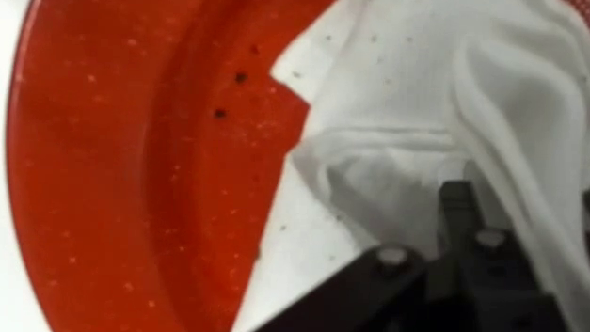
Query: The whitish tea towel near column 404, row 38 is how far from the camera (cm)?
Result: approx. 15.3 cm
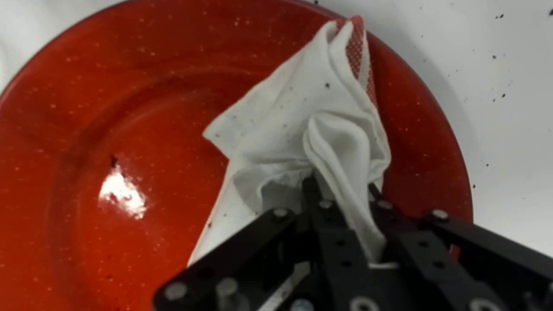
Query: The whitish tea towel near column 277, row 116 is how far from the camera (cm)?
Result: approx. 14.9 cm
